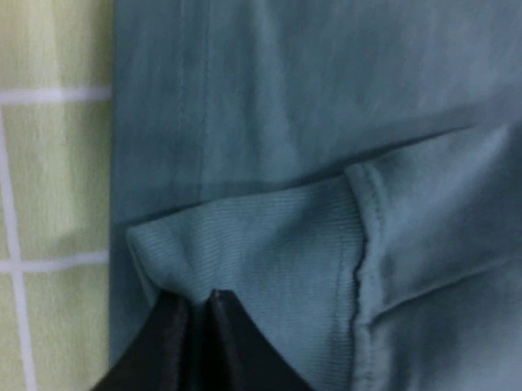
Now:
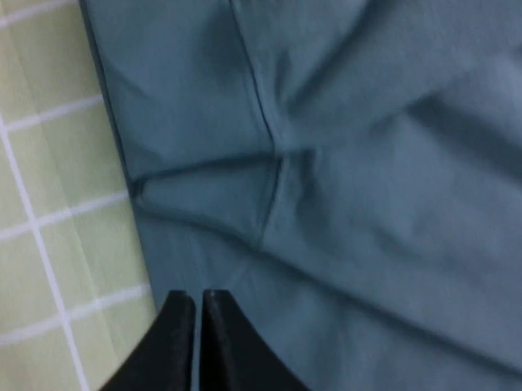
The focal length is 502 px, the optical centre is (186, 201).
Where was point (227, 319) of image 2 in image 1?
on the gripper
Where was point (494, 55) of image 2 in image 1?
out of view
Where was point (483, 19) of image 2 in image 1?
out of view
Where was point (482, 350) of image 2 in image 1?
out of view
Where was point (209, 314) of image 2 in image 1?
on the gripper
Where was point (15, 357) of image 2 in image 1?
out of view
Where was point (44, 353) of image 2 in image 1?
out of view
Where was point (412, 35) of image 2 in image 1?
out of view
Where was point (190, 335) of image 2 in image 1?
on the gripper
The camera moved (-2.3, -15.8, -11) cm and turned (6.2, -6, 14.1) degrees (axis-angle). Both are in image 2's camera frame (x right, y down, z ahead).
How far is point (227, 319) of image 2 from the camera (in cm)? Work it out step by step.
Same point in image 1: it moves with the camera, so can't triangulate
Depth by eye ≈ 9.8 cm
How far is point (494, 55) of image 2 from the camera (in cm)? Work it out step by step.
Same point in image 1: out of view, so can't triangulate
Depth by eye ≈ 21.4 cm
